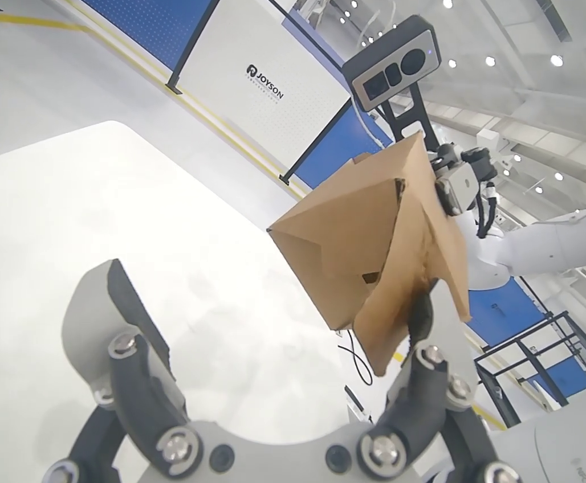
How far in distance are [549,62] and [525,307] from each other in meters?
3.557

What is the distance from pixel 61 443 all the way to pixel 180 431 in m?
0.219

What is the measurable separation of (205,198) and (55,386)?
0.420 metres

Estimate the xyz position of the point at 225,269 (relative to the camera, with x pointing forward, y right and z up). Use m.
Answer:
(0.457, -0.114, -0.047)

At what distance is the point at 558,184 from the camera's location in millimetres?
4690

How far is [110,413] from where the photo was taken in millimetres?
67

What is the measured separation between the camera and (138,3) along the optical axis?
239.2 cm

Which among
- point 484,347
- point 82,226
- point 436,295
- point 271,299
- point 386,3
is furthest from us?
point 386,3

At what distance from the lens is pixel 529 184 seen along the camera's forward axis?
5.008 meters

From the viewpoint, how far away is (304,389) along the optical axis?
1.303 feet

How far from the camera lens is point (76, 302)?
0.248 feet

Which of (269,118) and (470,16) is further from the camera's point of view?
(470,16)

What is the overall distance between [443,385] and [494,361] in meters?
4.260

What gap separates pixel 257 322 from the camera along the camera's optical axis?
425 mm

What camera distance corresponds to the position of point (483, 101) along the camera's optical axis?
5262 millimetres

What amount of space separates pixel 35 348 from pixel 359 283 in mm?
266

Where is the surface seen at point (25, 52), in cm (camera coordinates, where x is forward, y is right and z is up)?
(150.5, -158.5, 113.9)

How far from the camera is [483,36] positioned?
4.378 m

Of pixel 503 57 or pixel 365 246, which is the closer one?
pixel 365 246

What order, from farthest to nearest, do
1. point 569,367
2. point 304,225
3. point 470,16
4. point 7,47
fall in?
1. point 470,16
2. point 569,367
3. point 7,47
4. point 304,225

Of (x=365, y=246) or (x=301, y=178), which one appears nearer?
(x=365, y=246)

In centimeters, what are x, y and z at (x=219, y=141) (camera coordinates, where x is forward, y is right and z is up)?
(268.4, -71.2, 96.2)

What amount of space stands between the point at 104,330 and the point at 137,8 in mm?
3420
